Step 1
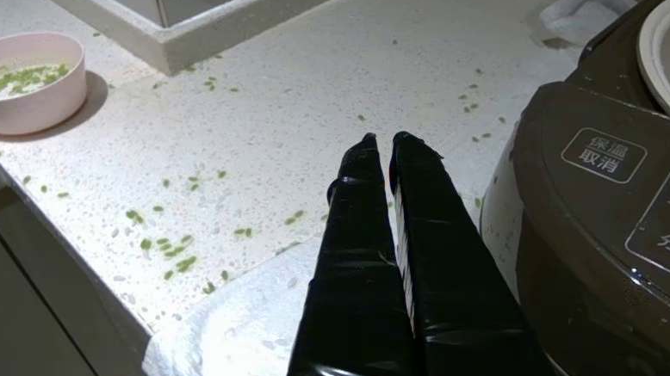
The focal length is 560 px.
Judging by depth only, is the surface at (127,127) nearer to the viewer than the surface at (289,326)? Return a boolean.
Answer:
False
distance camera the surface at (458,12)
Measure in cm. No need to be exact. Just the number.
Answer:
66
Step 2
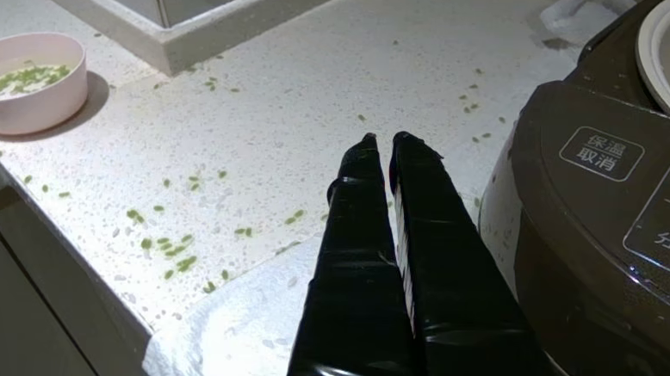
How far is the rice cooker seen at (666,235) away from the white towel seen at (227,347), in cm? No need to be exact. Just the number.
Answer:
26
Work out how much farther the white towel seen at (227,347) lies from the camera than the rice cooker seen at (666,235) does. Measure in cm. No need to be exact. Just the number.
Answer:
19
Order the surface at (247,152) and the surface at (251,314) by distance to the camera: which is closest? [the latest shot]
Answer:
surface at (251,314)
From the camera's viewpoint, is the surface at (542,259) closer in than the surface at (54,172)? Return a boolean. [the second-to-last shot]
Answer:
True
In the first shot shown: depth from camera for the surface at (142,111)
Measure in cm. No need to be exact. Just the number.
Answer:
53
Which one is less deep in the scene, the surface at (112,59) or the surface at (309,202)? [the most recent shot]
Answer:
surface at (309,202)
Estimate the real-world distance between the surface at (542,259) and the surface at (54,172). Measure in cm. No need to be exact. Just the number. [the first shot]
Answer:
43
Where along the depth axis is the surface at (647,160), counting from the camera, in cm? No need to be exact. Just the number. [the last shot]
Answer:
17
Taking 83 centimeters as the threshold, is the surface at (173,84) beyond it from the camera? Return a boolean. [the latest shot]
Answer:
False
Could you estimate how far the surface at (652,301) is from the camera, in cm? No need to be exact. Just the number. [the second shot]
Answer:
14
